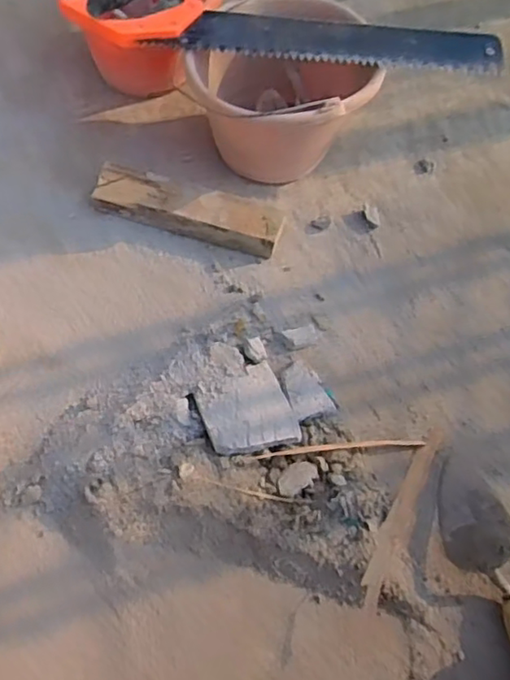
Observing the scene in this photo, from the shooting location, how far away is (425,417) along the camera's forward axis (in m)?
0.79

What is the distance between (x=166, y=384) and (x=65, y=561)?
226 millimetres

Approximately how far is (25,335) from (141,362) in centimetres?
15.9

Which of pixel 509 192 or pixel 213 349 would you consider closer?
pixel 213 349

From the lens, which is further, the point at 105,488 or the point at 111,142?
the point at 111,142

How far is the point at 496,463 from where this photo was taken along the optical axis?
2.527 ft

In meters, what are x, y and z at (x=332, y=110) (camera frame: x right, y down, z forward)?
(0.094, -0.281, 0.777)

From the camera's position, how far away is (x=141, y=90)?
3.296 ft

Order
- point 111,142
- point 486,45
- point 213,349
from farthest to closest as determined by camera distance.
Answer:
point 111,142 → point 486,45 → point 213,349

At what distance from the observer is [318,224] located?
3.004 ft

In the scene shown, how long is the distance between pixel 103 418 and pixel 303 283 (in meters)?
0.33

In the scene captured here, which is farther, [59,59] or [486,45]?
[59,59]

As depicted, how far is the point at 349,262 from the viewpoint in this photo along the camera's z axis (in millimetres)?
894

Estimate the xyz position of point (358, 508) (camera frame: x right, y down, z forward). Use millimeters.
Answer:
(115, 189, 708)

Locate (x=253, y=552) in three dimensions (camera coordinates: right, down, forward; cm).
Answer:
(-0.2, 23.6, 69.5)

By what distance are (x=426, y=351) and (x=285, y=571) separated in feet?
1.12

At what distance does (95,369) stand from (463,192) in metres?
0.60

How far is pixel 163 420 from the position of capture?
728 mm

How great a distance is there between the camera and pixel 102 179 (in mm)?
876

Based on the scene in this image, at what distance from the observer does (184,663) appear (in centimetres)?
64.9

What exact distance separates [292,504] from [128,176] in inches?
19.65

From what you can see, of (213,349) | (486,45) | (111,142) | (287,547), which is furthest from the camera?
(111,142)

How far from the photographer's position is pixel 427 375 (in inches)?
32.41
